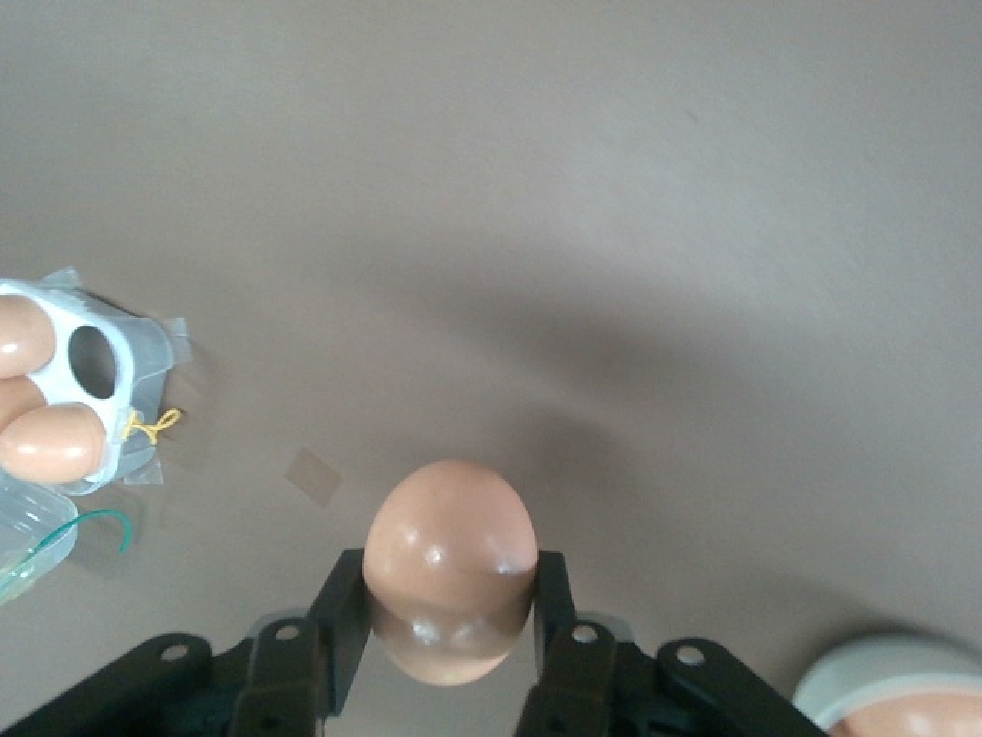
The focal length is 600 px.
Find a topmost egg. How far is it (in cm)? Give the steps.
Location: (25, 326)
Edge pixels: (27, 298), (27, 372)
Size in pixels = 372 − 298 = 74 px
Physical size ≈ 3.9 cm
Depth = focal length × physical size / size in pixels = 600 × 3.9 / 74 = 31.6 cm
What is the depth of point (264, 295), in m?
0.316
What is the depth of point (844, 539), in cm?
27.1
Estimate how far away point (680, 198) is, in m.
0.262
